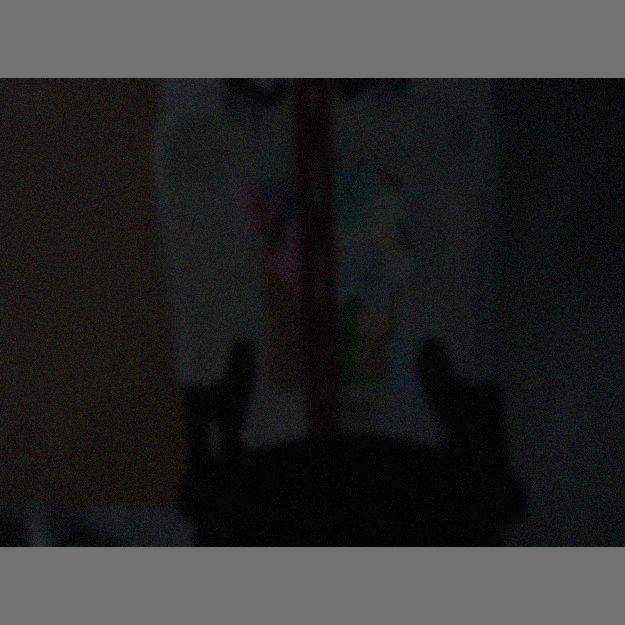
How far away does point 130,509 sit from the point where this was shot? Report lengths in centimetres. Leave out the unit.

67.6

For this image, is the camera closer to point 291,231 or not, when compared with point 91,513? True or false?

true

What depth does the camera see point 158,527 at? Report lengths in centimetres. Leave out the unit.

68.9

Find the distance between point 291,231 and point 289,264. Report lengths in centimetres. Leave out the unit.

2.8

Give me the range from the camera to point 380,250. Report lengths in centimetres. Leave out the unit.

34.0

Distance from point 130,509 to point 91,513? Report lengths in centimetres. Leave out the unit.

6.7

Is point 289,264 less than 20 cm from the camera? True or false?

false

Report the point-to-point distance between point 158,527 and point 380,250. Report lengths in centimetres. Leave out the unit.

65.9

